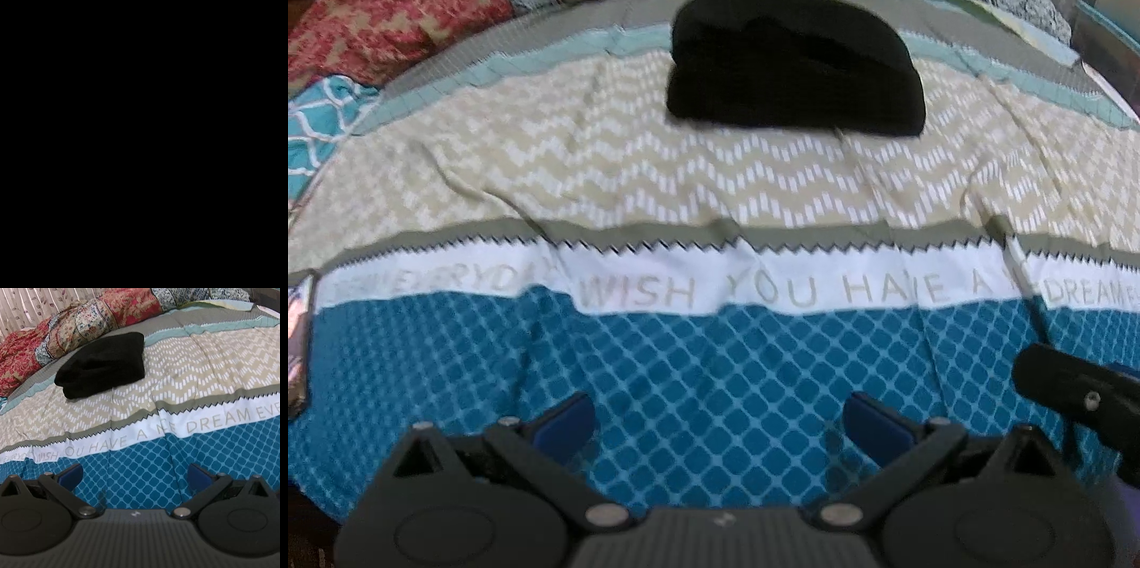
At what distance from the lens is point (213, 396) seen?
0.218 meters

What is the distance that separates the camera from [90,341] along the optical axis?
64.6 cm

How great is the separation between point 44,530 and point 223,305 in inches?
32.24

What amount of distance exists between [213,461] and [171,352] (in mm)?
274

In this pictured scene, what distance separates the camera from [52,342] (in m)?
0.608

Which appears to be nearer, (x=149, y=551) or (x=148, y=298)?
(x=149, y=551)

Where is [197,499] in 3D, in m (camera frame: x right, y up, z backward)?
(0.026, -0.033, -0.065)

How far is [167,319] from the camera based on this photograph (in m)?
0.519

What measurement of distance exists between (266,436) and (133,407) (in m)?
0.204

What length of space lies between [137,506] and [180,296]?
81.2cm

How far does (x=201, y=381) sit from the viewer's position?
245 mm

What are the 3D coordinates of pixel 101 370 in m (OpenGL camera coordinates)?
(-0.078, 0.115, -0.303)

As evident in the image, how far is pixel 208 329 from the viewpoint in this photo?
375mm

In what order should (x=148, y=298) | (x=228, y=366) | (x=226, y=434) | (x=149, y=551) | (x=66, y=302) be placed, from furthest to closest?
(x=66, y=302)
(x=148, y=298)
(x=228, y=366)
(x=226, y=434)
(x=149, y=551)

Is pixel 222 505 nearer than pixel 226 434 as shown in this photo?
Yes

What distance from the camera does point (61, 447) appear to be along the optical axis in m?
0.271

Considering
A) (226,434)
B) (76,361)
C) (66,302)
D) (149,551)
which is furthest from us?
(66,302)

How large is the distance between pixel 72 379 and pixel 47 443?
0.484ft

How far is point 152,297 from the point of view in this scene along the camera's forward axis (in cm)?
54.3

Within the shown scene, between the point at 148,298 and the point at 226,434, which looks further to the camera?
the point at 148,298

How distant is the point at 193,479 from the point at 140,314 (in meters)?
0.713

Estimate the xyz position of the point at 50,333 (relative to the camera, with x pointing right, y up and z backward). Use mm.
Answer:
(-510, 546, -701)

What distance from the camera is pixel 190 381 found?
251 mm
